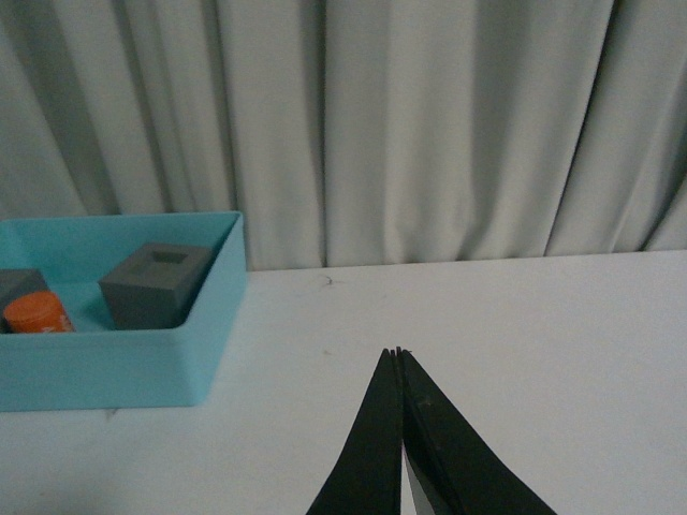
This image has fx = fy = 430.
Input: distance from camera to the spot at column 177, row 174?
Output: 52.8 centimetres
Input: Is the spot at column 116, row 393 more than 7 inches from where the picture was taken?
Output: yes
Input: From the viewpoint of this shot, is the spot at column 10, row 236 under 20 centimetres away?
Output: no
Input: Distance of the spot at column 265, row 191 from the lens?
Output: 54.6 centimetres
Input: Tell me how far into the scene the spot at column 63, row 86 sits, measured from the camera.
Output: 48.1 centimetres
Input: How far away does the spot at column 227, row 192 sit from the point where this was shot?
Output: 54.9 centimetres
